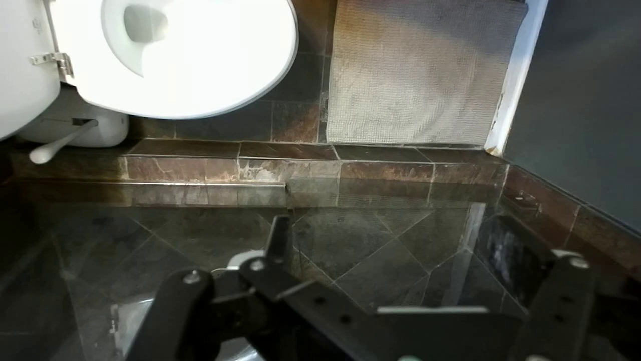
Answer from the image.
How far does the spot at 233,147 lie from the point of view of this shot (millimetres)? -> It's roughly 1129 millimetres from the lens.
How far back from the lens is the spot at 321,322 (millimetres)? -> 84 millimetres, roughly.
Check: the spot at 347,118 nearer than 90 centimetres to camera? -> no
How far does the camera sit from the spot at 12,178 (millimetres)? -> It's about 995 millimetres away.
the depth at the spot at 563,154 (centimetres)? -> The camera is 101.5 centimetres from the spot at 563,154.
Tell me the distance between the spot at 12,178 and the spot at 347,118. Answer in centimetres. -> I'd say 95.4 centimetres.
